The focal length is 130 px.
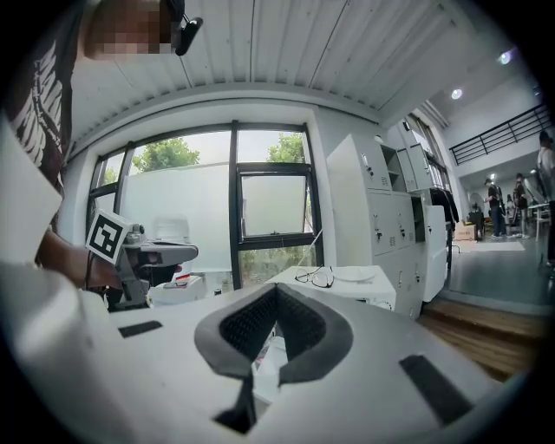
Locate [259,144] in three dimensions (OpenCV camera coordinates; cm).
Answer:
(-21.6, -94.9, 151.5)

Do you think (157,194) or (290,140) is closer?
(157,194)

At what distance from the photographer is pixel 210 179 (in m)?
1.331

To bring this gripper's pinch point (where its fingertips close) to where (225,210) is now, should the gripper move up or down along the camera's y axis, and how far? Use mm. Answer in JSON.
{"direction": "up", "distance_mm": 149}

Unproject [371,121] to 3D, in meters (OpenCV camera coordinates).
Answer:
(1.464, -1.512, 1.476)

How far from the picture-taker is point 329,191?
3.873 feet

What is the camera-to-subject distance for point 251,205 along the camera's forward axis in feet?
4.925

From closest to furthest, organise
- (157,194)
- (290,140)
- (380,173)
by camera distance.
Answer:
(380,173), (157,194), (290,140)

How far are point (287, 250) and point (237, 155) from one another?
48.07 inches

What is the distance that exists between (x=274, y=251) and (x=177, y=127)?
6.608 ft

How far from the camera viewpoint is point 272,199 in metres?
1.534

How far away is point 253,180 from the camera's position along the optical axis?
146.4 cm

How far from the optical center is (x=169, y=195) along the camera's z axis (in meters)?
1.236

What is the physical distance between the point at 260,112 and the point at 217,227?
1.434 m

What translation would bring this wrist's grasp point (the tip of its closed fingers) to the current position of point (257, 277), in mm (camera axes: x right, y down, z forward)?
(-203, 590, 1279)

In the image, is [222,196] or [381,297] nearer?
[381,297]

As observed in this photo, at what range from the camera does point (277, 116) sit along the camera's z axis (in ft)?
4.598

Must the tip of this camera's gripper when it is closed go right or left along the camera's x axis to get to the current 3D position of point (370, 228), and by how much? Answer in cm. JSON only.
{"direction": "right", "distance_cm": 60.6}

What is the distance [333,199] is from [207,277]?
4.868ft

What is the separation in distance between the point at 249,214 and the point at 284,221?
427 mm

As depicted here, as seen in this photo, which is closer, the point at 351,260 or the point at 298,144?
the point at 351,260

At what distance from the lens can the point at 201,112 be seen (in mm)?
1140

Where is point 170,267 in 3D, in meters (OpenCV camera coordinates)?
(-0.200, 0.090, 0.198)

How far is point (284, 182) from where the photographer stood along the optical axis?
1528 mm

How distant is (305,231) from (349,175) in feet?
2.993

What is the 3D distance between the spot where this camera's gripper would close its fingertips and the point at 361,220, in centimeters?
92.0

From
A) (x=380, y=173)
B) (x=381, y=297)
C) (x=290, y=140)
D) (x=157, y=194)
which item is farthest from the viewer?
(x=290, y=140)
